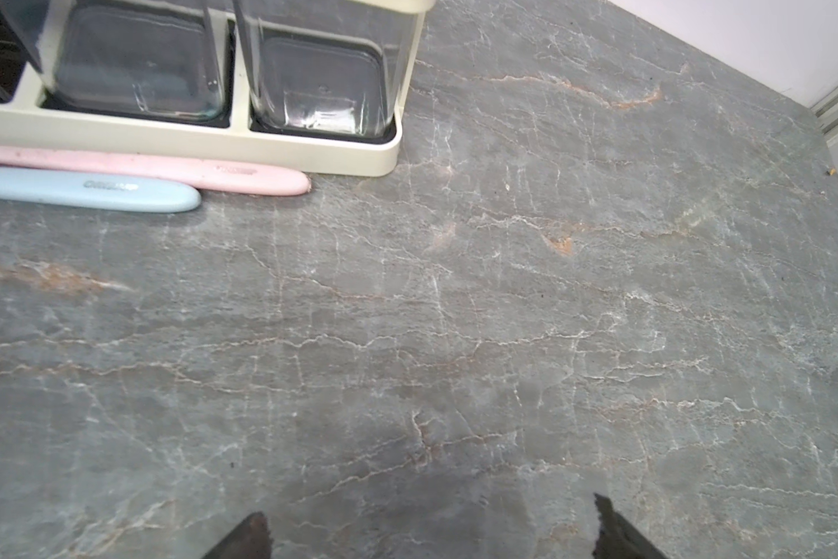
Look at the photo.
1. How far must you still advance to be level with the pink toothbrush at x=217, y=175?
approx. 12.2 centimeters
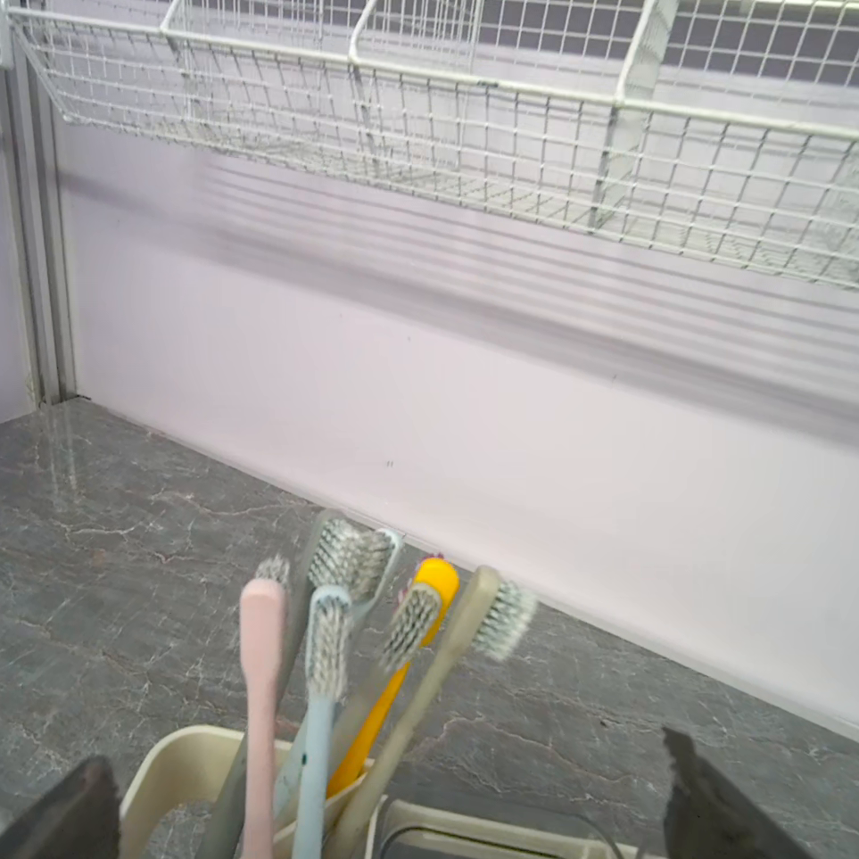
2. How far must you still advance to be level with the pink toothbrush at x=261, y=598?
approx. 4.5 centimeters
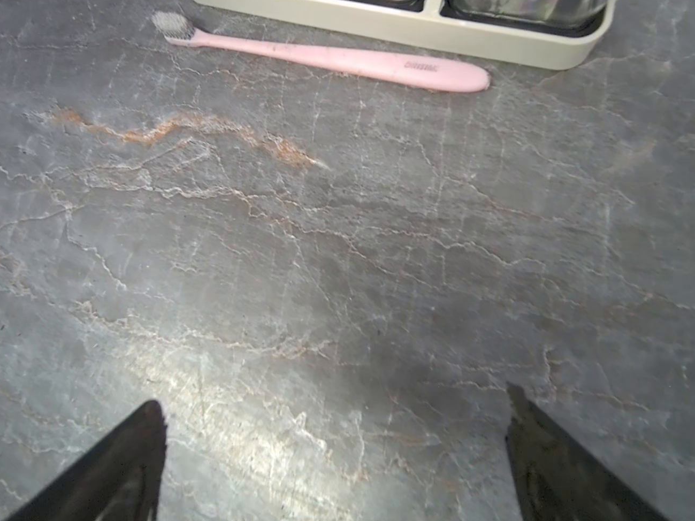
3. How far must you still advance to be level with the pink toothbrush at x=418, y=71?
approx. 13.0 centimeters
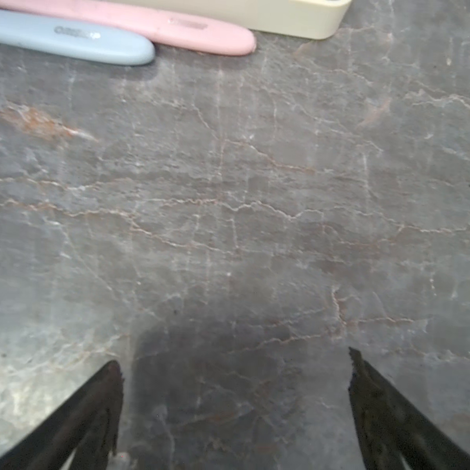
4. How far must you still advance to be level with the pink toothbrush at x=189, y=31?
approx. 8.8 centimeters
